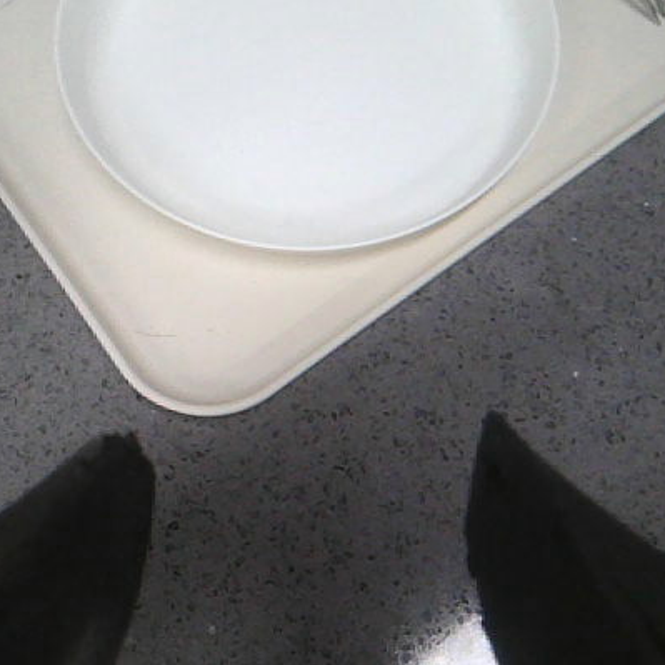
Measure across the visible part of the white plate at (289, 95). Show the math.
Actual size ≈ 17.6 cm
Edges: (64, 97), (549, 97)
Size in the image = 549 − 64 = 485 px
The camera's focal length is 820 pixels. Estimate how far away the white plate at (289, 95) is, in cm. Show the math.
Depth = focal length × actual size / size in the image = 820 × 17.6 / 485 = 29.8 cm
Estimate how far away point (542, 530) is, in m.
0.095
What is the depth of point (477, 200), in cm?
29.7
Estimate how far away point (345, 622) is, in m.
0.244
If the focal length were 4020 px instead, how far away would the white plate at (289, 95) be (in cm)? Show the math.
Depth = focal length × actual size / size in the image = 4020 × 17.6 / 485 = 145.9 cm
